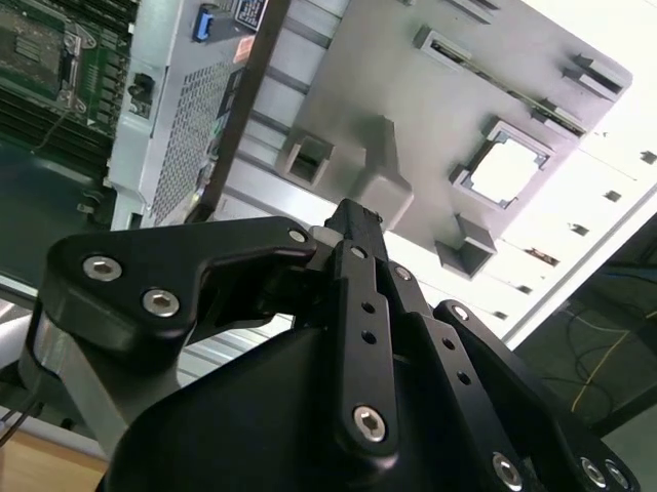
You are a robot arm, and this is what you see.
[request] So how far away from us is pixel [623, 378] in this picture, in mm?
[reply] 1569
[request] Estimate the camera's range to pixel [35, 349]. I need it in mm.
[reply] 77
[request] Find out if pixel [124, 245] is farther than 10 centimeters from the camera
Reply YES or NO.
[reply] NO.
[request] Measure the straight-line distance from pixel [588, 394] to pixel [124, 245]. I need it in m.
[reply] 1.995
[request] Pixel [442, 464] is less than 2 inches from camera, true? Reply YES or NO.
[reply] NO.
